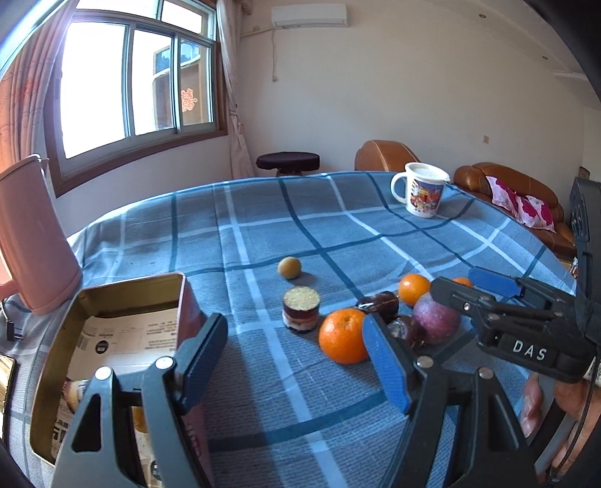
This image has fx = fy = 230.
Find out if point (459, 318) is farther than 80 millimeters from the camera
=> yes
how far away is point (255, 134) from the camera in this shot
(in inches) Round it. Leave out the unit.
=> 90
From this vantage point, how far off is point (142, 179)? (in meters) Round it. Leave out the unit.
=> 1.14
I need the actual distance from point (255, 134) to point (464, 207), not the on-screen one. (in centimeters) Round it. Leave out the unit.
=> 241
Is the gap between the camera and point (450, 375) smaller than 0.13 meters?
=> yes
